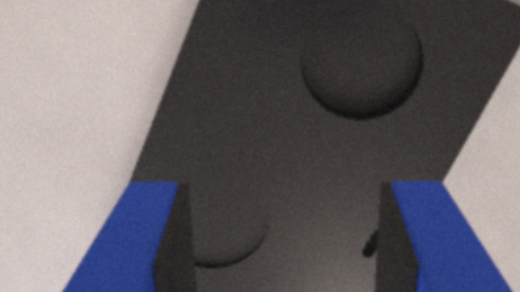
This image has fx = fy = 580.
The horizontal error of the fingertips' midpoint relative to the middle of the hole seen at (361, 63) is 24 mm.
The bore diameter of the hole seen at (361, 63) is 48 mm.
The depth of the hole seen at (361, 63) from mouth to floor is 10 mm.
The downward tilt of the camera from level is 67°.
